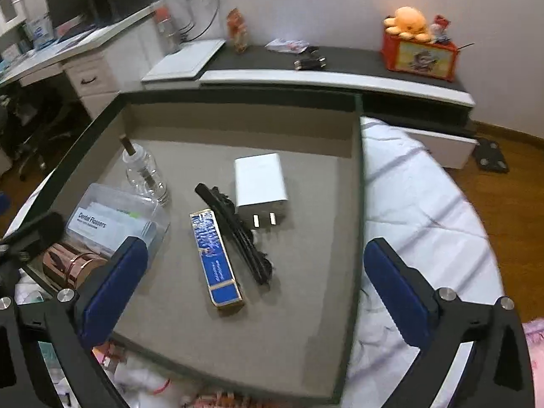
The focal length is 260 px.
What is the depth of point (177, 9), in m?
1.14
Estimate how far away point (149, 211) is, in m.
0.19
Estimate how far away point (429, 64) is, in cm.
84.8
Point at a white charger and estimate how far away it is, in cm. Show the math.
Position in the image: (259, 181)
Opposite edges: (255, 156), (264, 225)
Size in pixels = √((264 − 255)² + (225 − 156)²) = 70 px
True size ≈ 6.0 cm
Depth = focal length × true size / size in pixels = 260 × 6.0 / 70 = 22.3 cm
